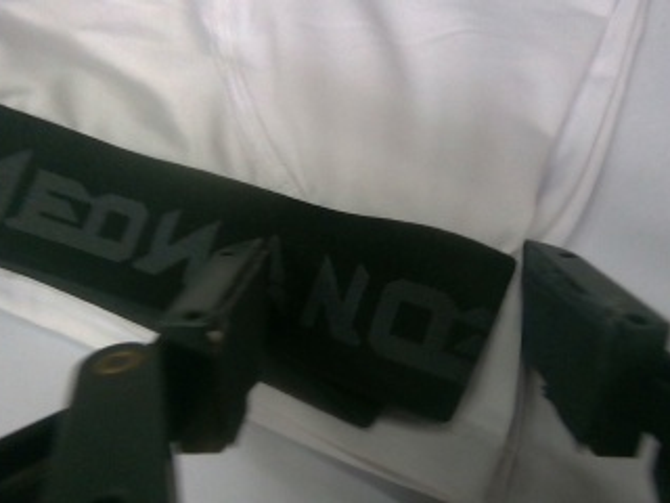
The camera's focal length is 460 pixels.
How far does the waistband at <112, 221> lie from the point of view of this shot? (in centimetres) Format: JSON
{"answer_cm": 12.1}
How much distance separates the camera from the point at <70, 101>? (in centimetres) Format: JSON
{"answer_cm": 16.8}
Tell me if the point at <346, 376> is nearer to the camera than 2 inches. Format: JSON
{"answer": false}
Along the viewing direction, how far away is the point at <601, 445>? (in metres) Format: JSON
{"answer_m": 0.071}
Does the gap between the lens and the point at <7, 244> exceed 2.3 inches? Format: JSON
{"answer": true}
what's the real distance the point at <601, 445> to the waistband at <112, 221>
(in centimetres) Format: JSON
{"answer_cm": 12.0}
